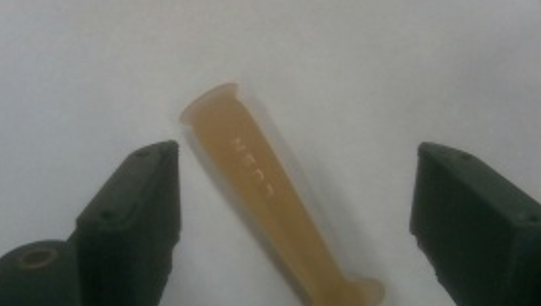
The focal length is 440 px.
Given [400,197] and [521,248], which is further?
[400,197]

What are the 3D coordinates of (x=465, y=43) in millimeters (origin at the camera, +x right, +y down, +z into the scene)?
(68, -38, 155)

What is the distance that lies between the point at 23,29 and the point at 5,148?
4.4cm

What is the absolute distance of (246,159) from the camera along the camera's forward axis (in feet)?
0.460

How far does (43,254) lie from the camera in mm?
67

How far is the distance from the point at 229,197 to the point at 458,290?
0.078 metres

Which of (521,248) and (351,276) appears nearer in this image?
(521,248)

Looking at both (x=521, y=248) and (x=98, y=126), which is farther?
(x=98, y=126)

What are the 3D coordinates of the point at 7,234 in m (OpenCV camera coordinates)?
(-0.086, 0.026, 0.140)

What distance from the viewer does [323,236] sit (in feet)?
0.466

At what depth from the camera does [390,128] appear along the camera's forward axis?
14.9 centimetres

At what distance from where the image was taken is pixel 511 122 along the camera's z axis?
0.492 feet

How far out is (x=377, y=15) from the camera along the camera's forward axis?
156 millimetres

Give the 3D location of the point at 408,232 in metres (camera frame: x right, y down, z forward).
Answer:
(0.044, 0.025, 0.143)

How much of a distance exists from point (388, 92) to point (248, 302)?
0.083m

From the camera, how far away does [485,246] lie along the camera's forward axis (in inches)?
3.00

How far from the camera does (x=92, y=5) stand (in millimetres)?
155

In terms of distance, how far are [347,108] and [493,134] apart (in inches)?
1.94

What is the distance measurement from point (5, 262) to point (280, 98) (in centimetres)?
10.2

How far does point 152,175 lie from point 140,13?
0.092 meters

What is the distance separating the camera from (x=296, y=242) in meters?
0.138
